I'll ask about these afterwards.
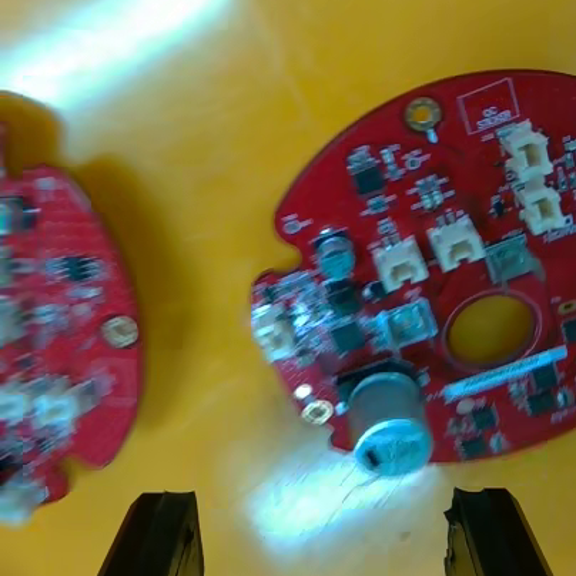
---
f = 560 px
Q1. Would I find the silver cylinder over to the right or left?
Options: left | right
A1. right

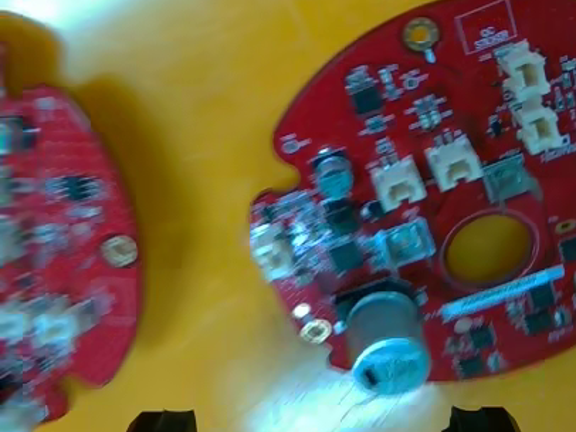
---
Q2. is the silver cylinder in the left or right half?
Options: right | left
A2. right

